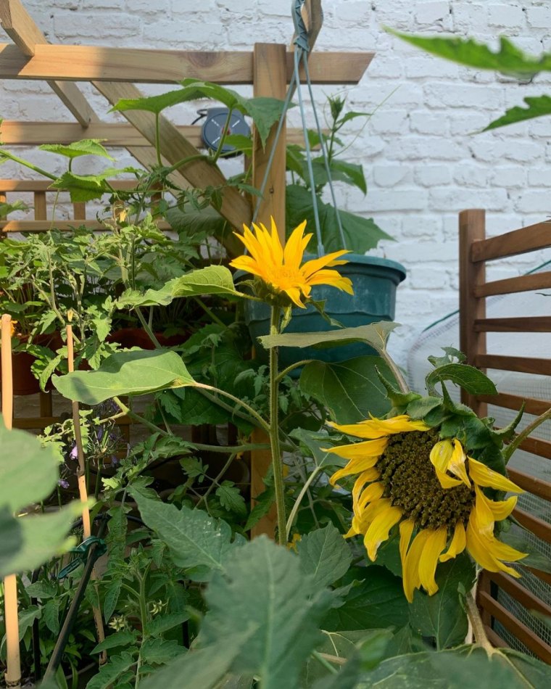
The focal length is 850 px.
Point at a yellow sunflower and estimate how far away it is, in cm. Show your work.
Pixel: (424, 498)
Edge pixels: (331, 424), (518, 575)
Size in pixels = √((518 - 331)² + (575 - 424)²) = 240 px
True size ≈ 26.7 cm
Distance from the camera = focal length × true size / size in pixels = 850 × 26.7 / 240 = 94.6 cm
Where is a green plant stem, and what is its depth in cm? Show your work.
Pixel: (276, 428)
Edge pixels: (272, 308), (280, 543)
Size in pixels = √((280 - 272)² + (543 - 308)²) = 235 px
True size ≈ 29.4 cm
Distance from the camera = focal length × true size / size in pixels = 850 × 29.4 / 235 = 106.3 cm
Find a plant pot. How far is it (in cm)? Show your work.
Pixel: (338, 307)
Edge pixels: (257, 352), (404, 274)
Size in pixels = √((404 - 257)² + (352 - 274)²) = 166 px
True size ≈ 27.9 cm
Distance from the camera = focal length × true size / size in pixels = 850 × 27.9 / 166 = 142.9 cm
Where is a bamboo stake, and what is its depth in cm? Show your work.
Pixel: (83, 484)
Edge pixels: (69, 313), (101, 664)
Size in pixels = √((101 - 69)² + (664 - 313)²) = 352 px
True size ≈ 48.1 cm
Distance from the camera = focal length × true size / size in pixels = 850 × 48.1 / 352 = 116.2 cm
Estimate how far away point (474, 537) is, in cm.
91.4
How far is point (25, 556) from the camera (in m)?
0.59
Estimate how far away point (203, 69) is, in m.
1.62
